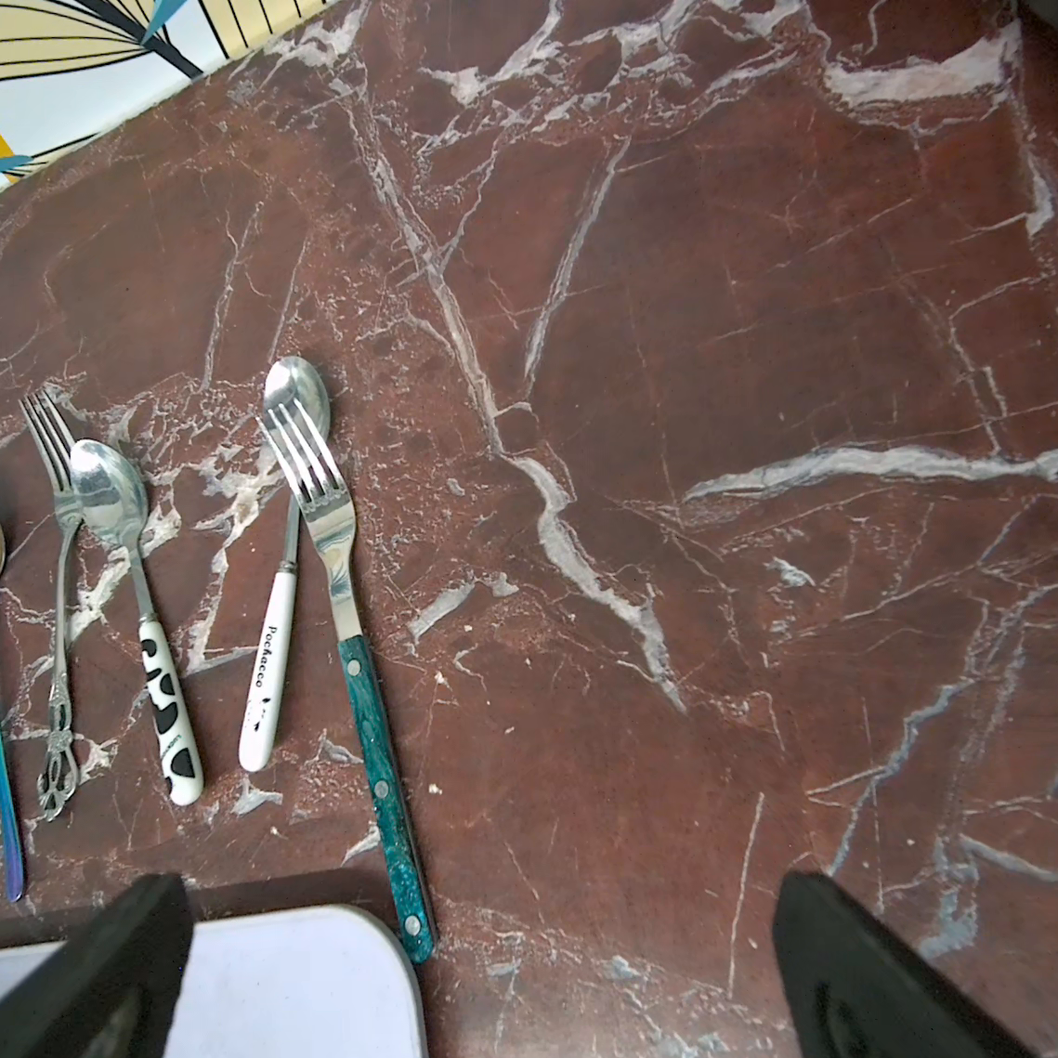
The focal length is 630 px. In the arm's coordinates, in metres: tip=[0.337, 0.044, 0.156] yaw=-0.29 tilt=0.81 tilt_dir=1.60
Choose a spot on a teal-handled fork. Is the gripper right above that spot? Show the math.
Teal-handled fork: at (382, 732)
Spot straight below the gripper: (605, 815)
Gap right in the image ≈ -0.086 m
Gap up in the image ≈ 0.026 m
Image right, in the arm's axes = (cos(yaw), sin(yaw)) = (cos(-0.29), sin(-0.29)) = (0.958, -0.286)
Image up, in the arm's axes = (-sin(yaw), cos(yaw)) = (0.286, 0.958)
Move = gap right × image right + gap up × image up = -0.086 × (0.958, -0.286) + 0.026 × (0.286, 0.958) = (-0.075, 0.050) m
Goal = tip + move = (0.337, 0.044) + (-0.075, 0.050) = (0.262, 0.094) m
Length of the move = √((-0.075)² + 0.050²) = 0.090 m
Lined up (within 0.02 m)? 0.090 ≥ 0.02, so no
